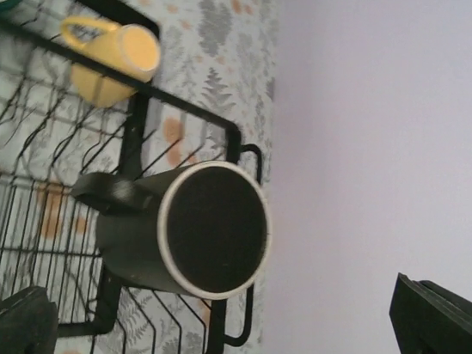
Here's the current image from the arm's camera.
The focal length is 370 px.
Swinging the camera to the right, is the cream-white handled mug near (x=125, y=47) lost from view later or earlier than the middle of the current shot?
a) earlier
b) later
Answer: a
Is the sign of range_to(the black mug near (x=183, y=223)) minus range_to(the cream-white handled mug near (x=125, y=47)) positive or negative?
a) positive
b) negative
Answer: b
